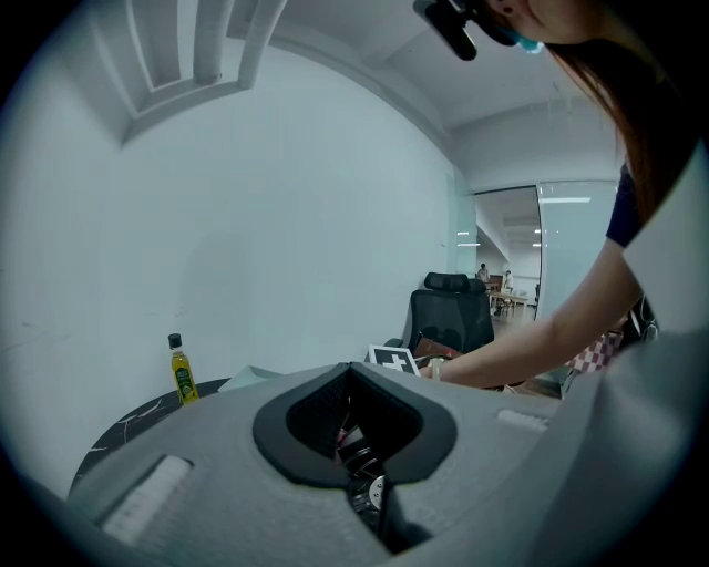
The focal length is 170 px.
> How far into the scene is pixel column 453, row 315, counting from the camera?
1152 mm
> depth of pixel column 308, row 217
764 mm
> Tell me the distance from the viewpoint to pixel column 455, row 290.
1220 mm
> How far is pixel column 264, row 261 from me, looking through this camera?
671 mm
